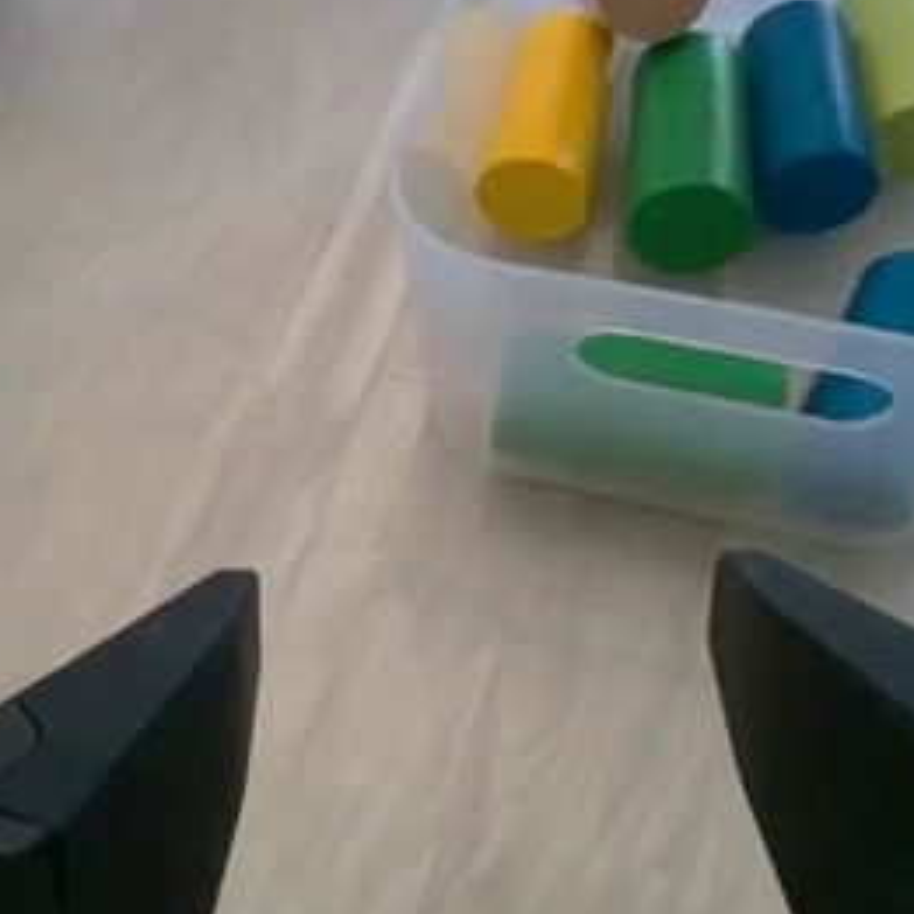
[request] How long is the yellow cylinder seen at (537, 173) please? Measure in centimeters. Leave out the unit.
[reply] 6.5
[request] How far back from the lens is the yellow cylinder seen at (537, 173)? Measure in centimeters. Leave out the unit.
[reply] 28.4
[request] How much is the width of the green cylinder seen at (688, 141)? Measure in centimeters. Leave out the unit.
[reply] 2.8
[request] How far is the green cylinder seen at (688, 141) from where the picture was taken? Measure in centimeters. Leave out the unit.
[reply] 27.9
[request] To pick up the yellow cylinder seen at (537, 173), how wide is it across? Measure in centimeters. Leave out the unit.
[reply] 2.6
